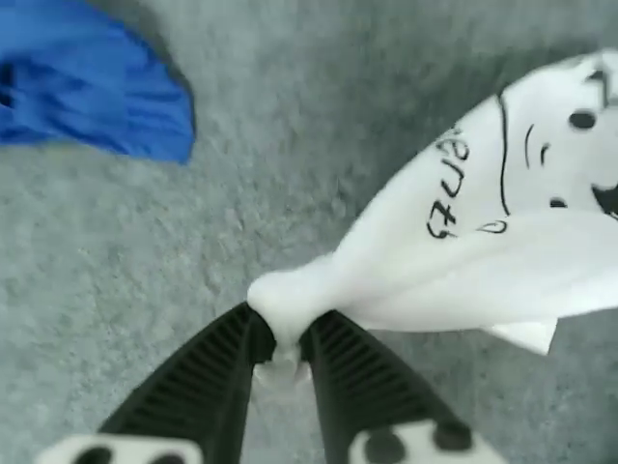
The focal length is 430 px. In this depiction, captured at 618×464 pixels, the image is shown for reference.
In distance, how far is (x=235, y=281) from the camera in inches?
10.77

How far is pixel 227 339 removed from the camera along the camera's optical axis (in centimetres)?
11.0

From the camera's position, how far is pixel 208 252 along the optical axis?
27.3cm

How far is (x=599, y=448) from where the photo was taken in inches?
10.61

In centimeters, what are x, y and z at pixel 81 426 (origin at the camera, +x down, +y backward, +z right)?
(12.5, -28.3, -14.6)

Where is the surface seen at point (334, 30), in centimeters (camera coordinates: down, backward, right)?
(-12.0, -26.0, 1.6)

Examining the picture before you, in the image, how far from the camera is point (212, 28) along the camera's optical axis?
262 millimetres

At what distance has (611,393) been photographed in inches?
10.56

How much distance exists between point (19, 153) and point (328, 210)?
0.196 meters

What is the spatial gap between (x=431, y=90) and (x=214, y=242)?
6.31 inches

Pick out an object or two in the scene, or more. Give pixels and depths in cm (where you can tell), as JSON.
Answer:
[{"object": "blue shirt", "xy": [88, 87], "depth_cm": 24.6}, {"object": "white shirt", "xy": [483, 243]}]

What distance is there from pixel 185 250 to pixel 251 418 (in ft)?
0.372

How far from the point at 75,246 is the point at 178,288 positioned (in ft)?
0.228

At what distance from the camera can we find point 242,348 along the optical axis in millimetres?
107

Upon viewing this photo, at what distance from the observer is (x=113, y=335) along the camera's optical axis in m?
0.279
